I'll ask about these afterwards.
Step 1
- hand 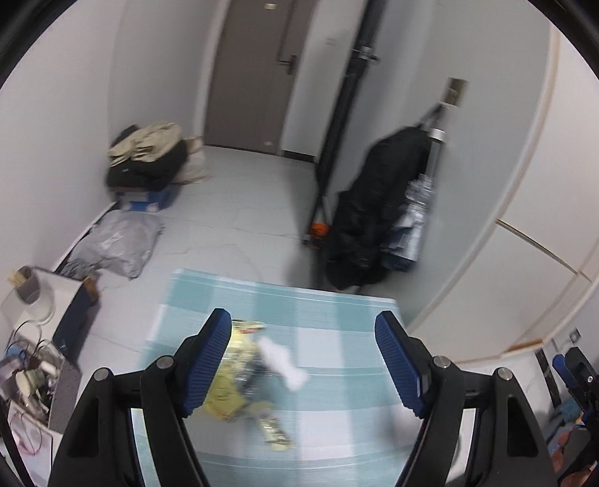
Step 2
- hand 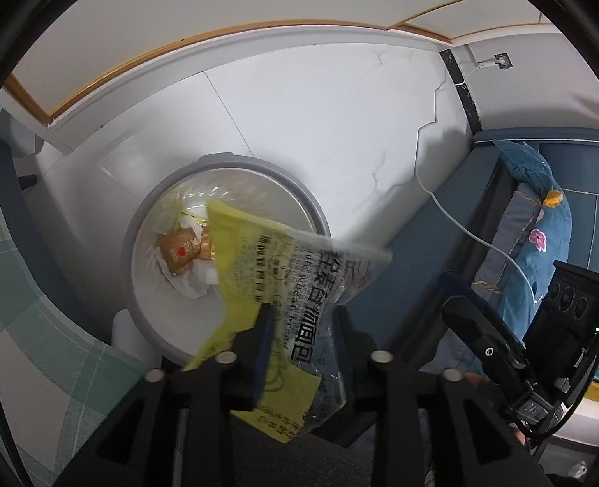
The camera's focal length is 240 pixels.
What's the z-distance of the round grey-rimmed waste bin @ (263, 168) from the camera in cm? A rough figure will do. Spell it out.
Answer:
Twenty-two centimetres
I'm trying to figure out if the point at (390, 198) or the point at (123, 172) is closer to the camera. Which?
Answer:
The point at (123, 172)
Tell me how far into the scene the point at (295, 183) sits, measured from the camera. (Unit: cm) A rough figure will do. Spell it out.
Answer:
Twenty-three centimetres
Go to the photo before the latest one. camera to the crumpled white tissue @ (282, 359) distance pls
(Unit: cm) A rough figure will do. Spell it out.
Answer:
Twenty-nine centimetres
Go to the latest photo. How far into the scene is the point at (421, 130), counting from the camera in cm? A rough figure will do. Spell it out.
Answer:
Seventy centimetres
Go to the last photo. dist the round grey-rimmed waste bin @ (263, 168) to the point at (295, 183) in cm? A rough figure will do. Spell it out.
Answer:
Four centimetres
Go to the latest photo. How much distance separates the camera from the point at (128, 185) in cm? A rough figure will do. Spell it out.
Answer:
Thirty-three centimetres
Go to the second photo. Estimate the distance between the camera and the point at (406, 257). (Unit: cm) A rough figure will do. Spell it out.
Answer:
Fifty centimetres
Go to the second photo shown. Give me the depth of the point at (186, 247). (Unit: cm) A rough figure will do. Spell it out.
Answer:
Thirty-five centimetres
